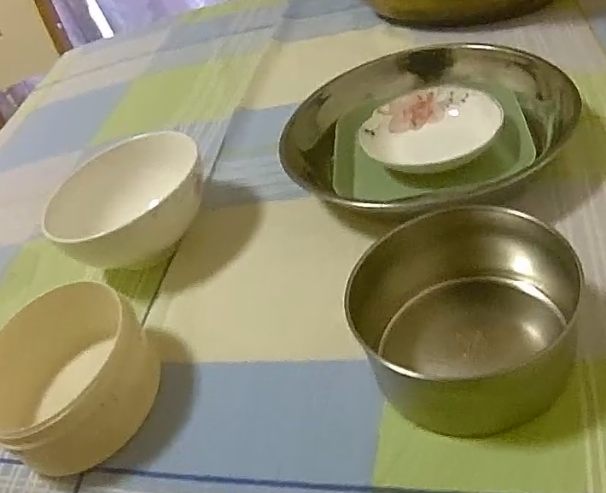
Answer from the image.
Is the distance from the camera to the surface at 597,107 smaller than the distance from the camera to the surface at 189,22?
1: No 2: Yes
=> 2: Yes
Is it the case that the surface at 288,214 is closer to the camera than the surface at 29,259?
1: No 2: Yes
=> 2: Yes
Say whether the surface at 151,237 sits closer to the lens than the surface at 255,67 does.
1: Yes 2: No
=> 1: Yes
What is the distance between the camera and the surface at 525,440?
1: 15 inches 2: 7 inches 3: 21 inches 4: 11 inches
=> 4: 11 inches
